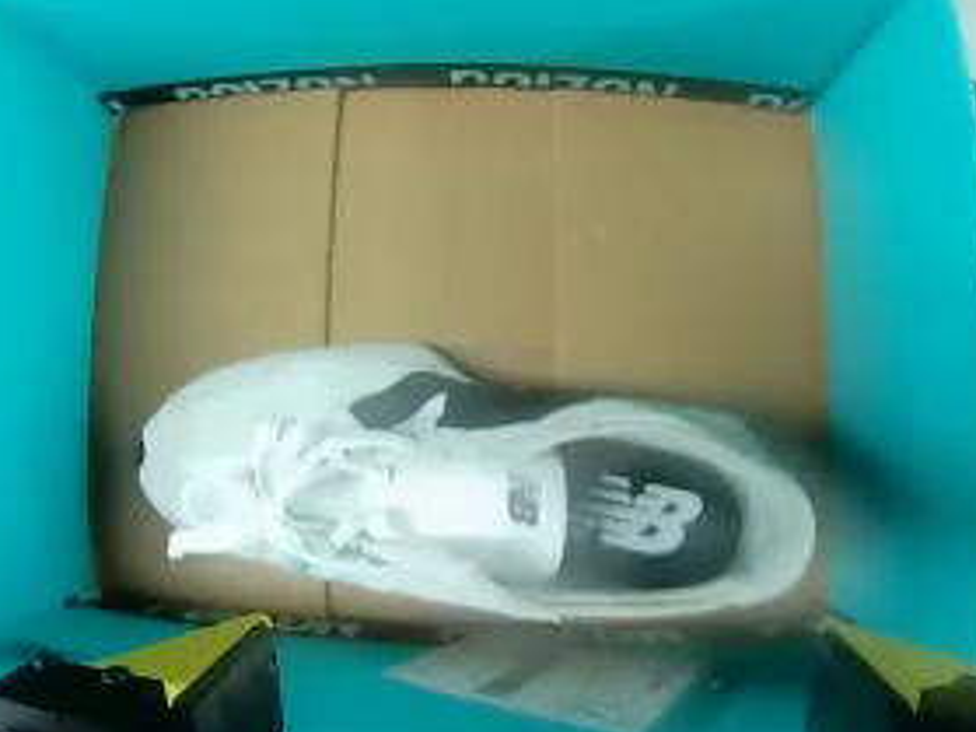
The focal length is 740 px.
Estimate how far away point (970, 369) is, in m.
0.229
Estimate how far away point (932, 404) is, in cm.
25.6
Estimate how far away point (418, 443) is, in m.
0.266
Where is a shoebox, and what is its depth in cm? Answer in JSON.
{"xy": [589, 148], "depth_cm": 36.2}
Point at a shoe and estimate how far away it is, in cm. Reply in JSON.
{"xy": [355, 464], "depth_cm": 25.9}
